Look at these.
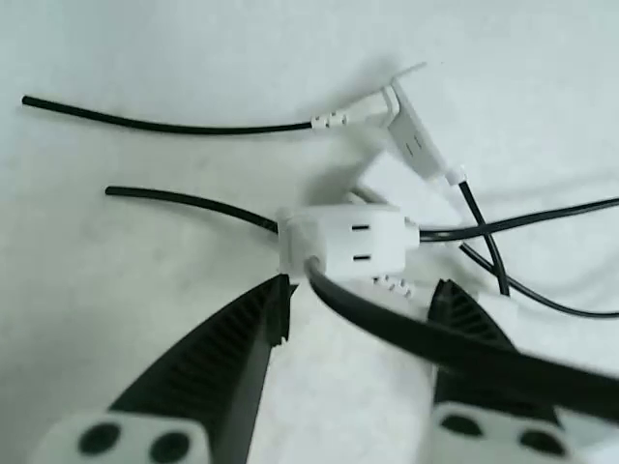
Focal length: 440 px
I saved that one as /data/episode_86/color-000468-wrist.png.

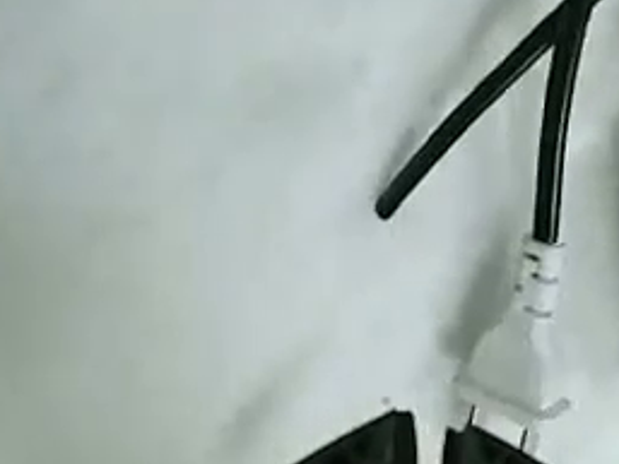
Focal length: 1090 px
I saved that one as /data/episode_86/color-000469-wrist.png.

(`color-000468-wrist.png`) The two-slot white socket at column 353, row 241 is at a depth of 17.5 cm.
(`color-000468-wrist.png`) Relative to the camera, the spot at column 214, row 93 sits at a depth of 21.7 cm.
